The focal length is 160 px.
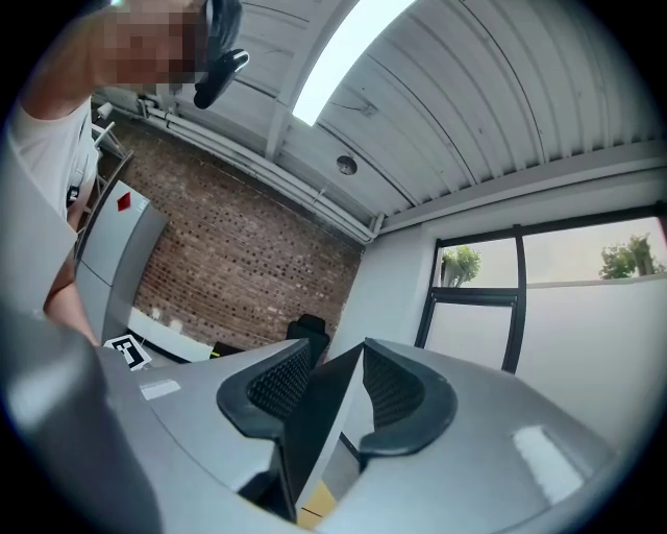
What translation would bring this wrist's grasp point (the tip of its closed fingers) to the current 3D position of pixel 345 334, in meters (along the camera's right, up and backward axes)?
(0.136, -0.929, -1.975)

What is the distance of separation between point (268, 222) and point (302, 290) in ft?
3.336

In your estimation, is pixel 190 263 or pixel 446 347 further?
pixel 190 263

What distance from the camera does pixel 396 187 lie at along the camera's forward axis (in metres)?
1.727

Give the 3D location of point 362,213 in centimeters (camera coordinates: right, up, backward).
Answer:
(41.4, 80.3, -243.2)

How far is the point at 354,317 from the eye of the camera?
2093mm

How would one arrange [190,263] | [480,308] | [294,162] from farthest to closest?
1. [294,162]
2. [190,263]
3. [480,308]

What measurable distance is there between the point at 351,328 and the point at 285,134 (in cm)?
253.6

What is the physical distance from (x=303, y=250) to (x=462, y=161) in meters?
2.091

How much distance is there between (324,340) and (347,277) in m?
1.043

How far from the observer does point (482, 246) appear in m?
1.350

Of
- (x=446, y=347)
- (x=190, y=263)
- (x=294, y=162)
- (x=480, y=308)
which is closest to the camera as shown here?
(x=480, y=308)

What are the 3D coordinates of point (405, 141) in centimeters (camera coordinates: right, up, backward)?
(64.0, 112.3, -116.6)

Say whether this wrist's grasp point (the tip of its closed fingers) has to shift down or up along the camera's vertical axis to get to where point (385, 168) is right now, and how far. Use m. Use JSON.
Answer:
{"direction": "up", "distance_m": 1.102}

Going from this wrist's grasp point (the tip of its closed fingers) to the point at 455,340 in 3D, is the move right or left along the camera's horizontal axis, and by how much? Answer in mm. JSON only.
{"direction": "right", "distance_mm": 1126}

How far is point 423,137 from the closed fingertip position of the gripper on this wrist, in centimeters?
168.7

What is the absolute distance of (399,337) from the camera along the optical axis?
141.1 centimetres

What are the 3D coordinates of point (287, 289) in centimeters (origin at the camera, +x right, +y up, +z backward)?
(-64.5, -34.0, -201.0)

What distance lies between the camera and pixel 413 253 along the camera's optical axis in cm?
176.2

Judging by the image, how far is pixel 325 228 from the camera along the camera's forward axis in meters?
2.354

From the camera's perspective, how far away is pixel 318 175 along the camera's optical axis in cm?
201.6

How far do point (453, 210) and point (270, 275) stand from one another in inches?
89.14

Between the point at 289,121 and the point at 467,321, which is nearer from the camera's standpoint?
the point at 467,321

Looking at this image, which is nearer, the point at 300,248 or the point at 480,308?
the point at 480,308

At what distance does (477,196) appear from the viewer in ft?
3.720

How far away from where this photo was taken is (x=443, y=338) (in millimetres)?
1294

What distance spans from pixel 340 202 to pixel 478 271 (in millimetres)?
2015
